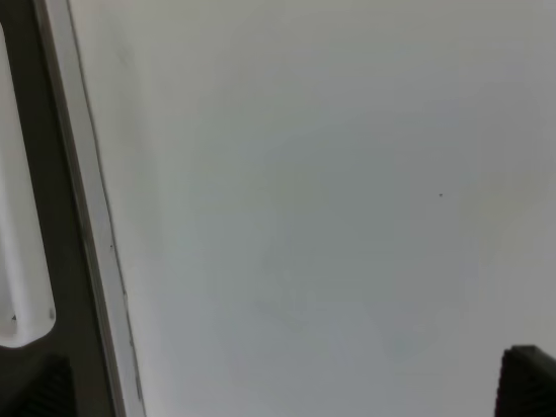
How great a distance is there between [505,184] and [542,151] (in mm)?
14

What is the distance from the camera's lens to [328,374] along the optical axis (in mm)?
232

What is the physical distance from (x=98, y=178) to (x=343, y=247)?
106 millimetres

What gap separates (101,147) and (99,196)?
0.021 metres

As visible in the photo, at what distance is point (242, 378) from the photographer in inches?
9.81

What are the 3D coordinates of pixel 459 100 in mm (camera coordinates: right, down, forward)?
(54, -32, 188)

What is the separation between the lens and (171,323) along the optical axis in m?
0.257

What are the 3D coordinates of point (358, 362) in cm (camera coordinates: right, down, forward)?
(2.9, 5.6, 22.5)

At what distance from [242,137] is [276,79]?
2.4 centimetres

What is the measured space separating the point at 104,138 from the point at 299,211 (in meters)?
0.086

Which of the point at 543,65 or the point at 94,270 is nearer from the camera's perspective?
the point at 543,65

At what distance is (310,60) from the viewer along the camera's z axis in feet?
0.666

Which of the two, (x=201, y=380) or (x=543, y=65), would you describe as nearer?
(x=543, y=65)

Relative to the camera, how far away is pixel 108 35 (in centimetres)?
23.1

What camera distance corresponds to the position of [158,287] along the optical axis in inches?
10.02

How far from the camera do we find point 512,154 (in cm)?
18.6

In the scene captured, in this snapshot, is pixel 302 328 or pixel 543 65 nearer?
pixel 543 65

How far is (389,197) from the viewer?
0.204m

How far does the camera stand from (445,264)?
0.203m

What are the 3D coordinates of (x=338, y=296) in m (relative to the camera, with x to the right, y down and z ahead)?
(0.022, 0.031, 0.221)
